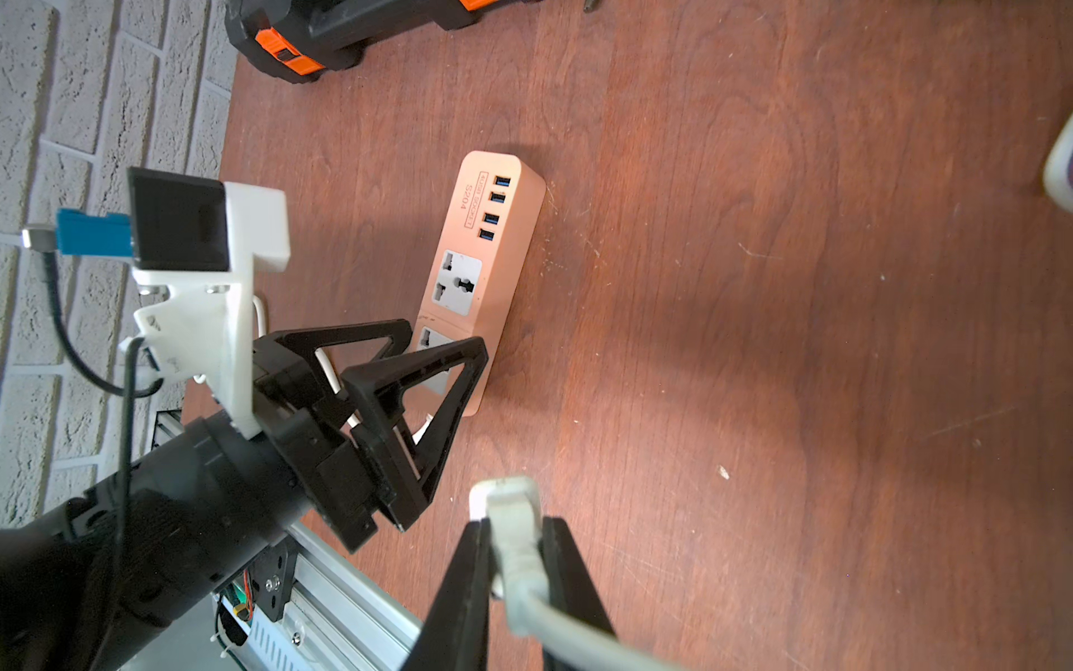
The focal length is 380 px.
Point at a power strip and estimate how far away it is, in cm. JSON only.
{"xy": [497, 199], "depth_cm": 23.3}
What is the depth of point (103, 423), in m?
0.511
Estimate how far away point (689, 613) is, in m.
0.183
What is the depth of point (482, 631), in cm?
6.4
